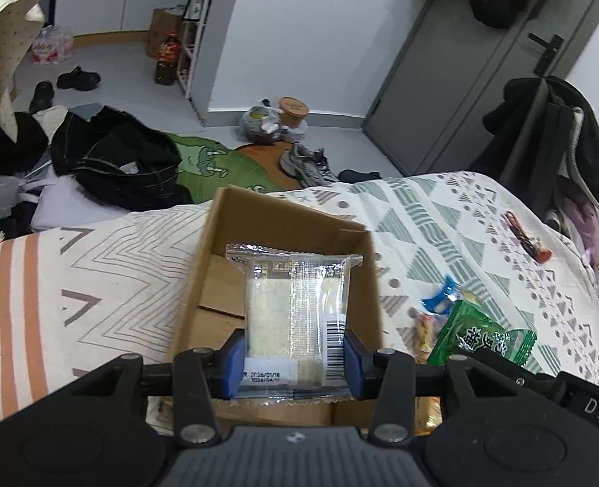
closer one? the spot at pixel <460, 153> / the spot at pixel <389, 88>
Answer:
spot at pixel <460, 153>
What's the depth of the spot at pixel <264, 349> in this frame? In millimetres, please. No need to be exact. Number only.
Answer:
131
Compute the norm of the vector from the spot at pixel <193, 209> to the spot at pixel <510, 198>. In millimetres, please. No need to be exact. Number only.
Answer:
753
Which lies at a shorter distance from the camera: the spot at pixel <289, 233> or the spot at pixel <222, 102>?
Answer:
spot at pixel <289, 233>
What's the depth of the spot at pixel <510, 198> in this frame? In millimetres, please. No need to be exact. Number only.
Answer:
715
